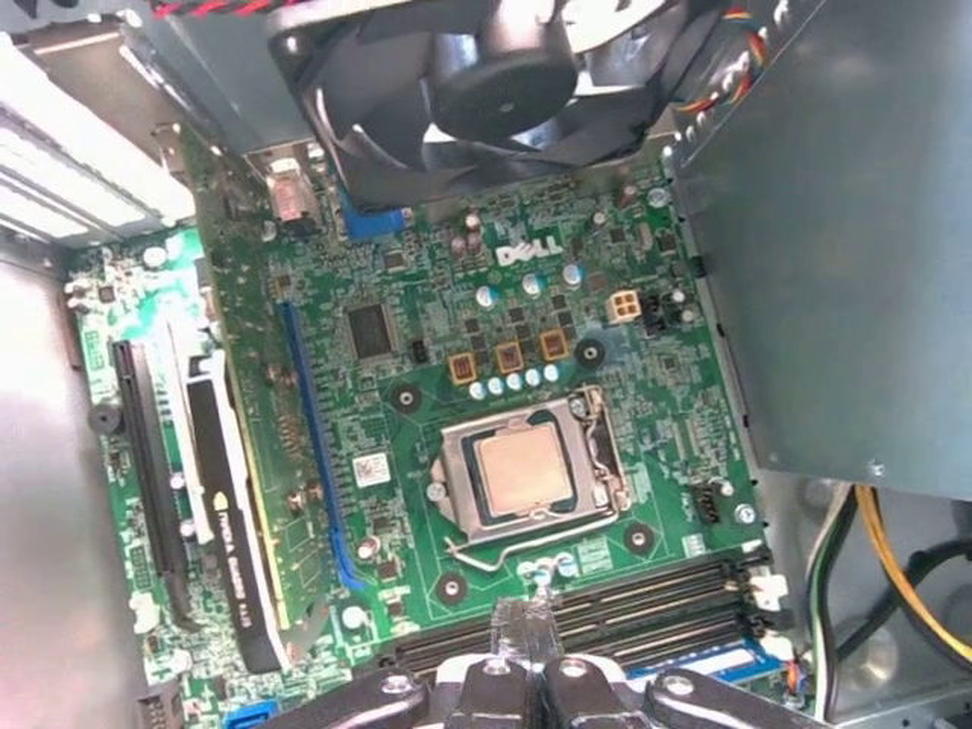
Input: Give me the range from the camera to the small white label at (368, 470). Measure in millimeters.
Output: 235
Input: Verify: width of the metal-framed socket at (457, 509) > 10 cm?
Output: nope
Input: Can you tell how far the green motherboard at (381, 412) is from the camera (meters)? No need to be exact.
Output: 0.24
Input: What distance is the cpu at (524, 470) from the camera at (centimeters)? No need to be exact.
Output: 23
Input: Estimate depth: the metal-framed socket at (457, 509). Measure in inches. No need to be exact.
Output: 9
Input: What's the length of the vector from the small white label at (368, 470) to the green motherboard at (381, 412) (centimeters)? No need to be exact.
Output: 2
